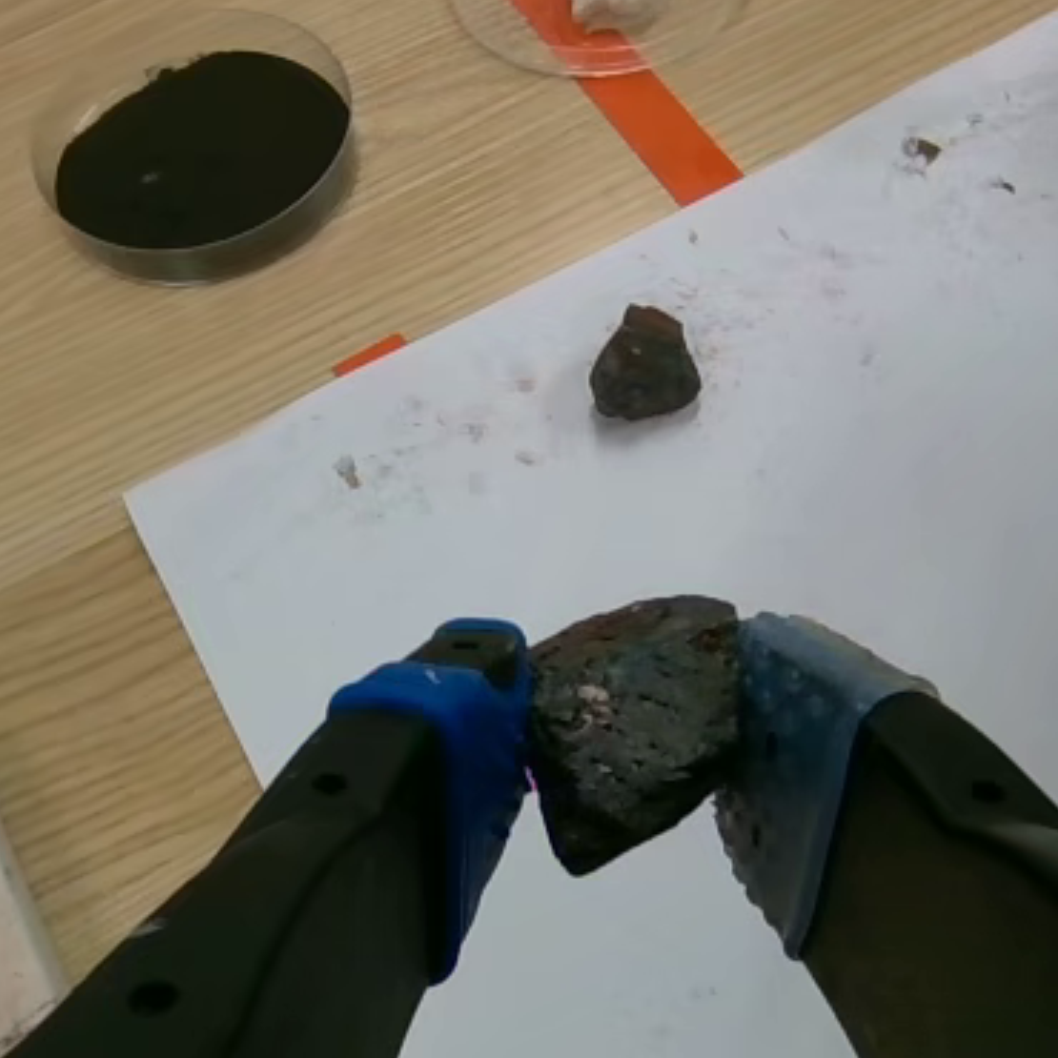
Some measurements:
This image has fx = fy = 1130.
Query: Estimate the width of the dark grey mineral at (633, 724): is it above 1 centimeter? Return a boolean.
Result: True
Query: From where the camera sits, is the dark grey mineral at (633, 724) closer or farther than the smaller dark mineral at (644, 378)?
Result: Closer
Query: From what you can see, is the smaller dark mineral at (644, 378) narrow enough to fit between fingers opened to 1 centimeter? Return a boolean.
Result: False
Query: If the dark grey mineral at (633, 724) were slid to the smaller dark mineral at (644, 378), which way would it move in the image, down or up?
Result: Up
